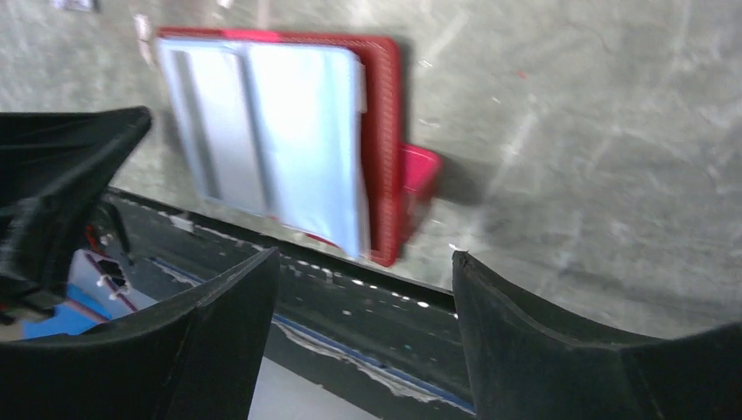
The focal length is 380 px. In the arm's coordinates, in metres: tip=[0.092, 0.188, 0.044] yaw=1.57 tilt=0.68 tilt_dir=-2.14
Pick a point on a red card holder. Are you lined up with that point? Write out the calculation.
Red card holder: at (374, 48)
Spot straight below the gripper: (403, 222)
Error right in the picture ≈ -0.015 m
Error up in the picture ≈ 0.071 m
Picture right, in the arm's axes = (cos(yaw), sin(yaw)) = (cos(1.57), sin(1.57)) = (0.001, 1.000)
Picture up, in the arm's axes = (-sin(yaw), cos(yaw)) = (-1.000, 0.001)
Move = error right * picture right + error up * picture up = -0.015 * (0.001, 1.000) + 0.071 * (-1.000, 0.001) = (-0.071, -0.015) m
New position = tip + move = (0.092, 0.188) + (-0.071, -0.015) = (0.021, 0.173) m
Distance to move = sqrt((-0.071)^2 + (-0.015)^2) = 0.073 m
Lined up (within 0.02 m)? 0.073 >= 0.02, so no
